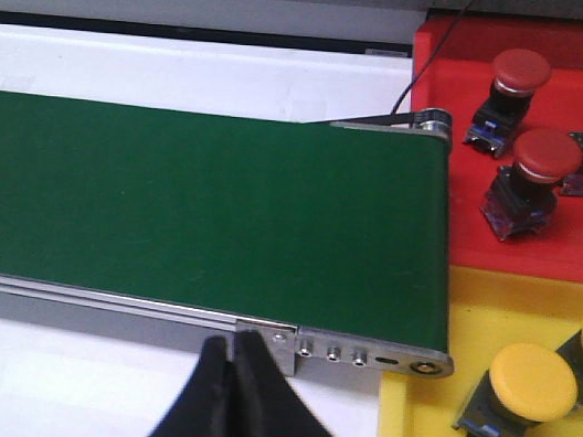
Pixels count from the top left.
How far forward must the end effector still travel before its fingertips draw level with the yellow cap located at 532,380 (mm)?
~120 mm
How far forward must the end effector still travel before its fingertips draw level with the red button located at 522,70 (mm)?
~291 mm
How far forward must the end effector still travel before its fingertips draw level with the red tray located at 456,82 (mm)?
~399 mm
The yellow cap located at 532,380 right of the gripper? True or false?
true
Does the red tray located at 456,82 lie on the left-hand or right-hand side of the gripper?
right
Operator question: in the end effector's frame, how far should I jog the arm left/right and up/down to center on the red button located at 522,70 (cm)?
19.5 cm right, 4.1 cm up
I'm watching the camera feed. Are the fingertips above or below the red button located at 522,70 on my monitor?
below
